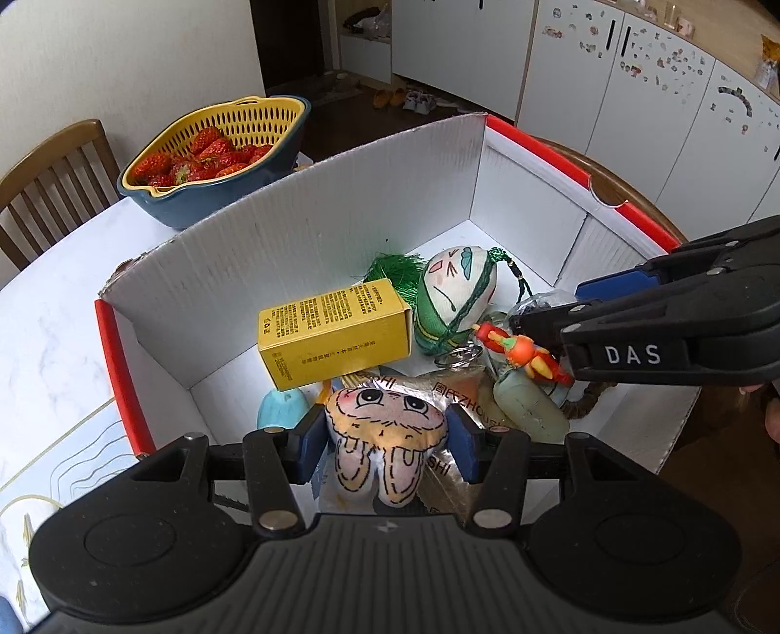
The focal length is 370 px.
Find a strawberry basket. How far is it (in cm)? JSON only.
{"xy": [274, 122], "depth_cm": 33.6}
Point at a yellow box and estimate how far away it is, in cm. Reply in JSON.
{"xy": [337, 333], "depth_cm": 16.2}
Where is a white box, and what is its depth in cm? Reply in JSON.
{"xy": [177, 318], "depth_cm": 18.3}
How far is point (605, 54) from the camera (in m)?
0.97
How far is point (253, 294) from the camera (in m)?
0.21
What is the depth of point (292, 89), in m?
2.21
